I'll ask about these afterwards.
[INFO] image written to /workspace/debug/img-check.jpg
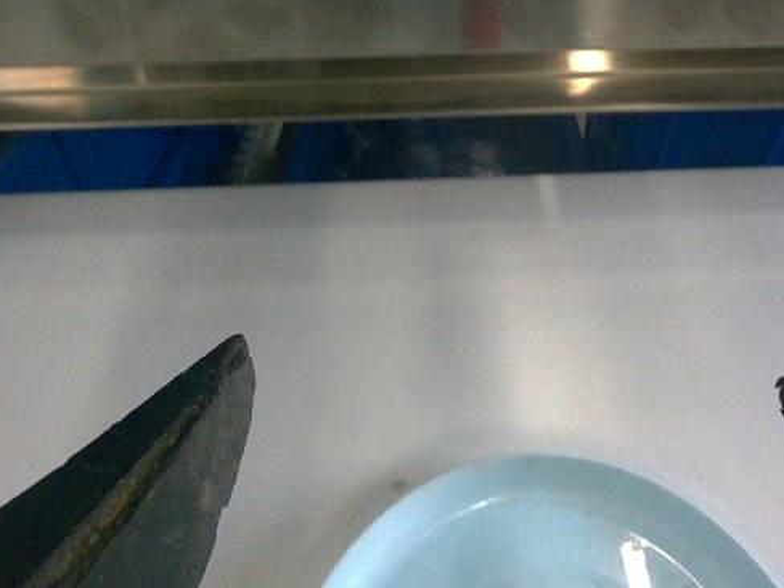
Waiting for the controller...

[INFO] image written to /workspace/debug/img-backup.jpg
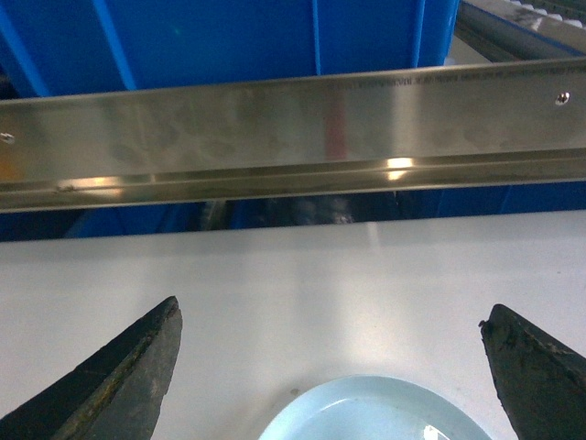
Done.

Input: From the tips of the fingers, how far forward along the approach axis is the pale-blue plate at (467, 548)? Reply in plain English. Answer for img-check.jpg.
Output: Projected onto the approach axis, the distance from the fingertips to the pale-blue plate at (467, 548) comes to 69 millimeters.
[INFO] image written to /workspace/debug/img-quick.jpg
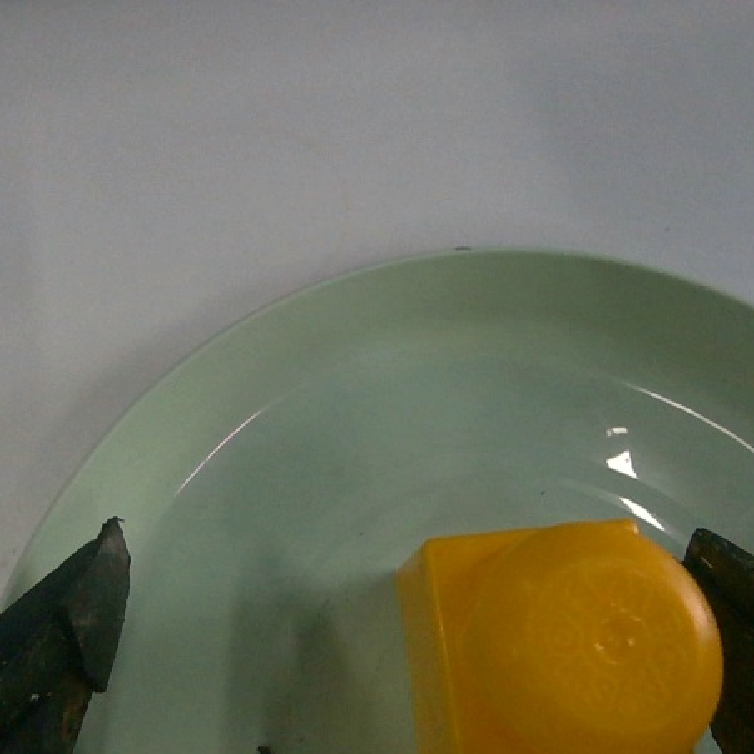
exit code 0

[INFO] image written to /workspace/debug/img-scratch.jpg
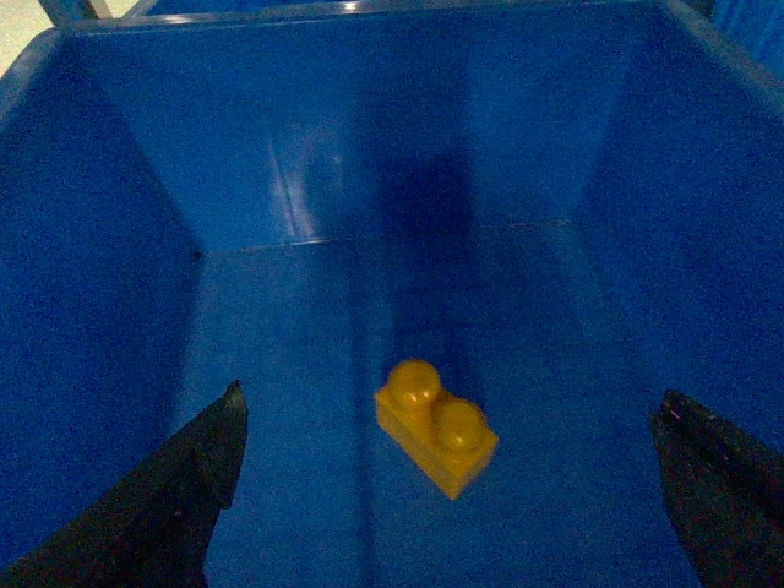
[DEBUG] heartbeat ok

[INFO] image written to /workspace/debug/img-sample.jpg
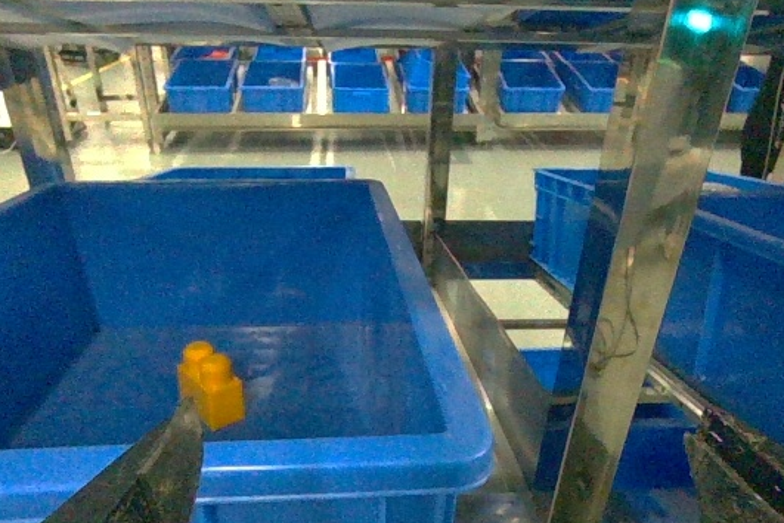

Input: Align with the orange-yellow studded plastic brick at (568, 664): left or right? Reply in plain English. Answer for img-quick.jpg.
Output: For alignment with the orange-yellow studded plastic brick at (568, 664), the direction of travel is right.
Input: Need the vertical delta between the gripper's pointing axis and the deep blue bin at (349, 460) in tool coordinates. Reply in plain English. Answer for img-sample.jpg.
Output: The up/down offset of the deep blue bin at (349, 460) from the tool axis, in the gripper frame, is 81 millimeters down.
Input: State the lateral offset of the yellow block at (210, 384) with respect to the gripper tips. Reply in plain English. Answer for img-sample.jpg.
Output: To line the gripper up with the yellow block at (210, 384), it needs to move 153 millimeters left.
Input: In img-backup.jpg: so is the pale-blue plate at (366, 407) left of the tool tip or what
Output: no
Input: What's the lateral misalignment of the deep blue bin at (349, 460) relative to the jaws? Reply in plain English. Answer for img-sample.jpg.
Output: The left-right offset of the deep blue bin at (349, 460) with respect to the end effector is 21 millimeters left.
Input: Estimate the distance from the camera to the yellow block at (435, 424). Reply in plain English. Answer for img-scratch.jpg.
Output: The camera sees the yellow block at (435, 424) at a depth of 239 millimeters.
